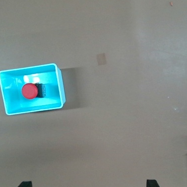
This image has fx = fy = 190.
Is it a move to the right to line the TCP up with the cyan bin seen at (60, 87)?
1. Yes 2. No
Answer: 2
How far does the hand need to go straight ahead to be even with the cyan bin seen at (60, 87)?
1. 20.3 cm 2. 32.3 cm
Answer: 2
